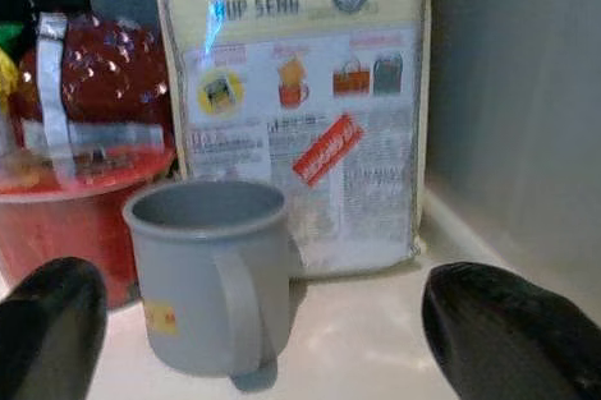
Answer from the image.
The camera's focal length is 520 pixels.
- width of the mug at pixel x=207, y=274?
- 7.5 centimetres, roughly.
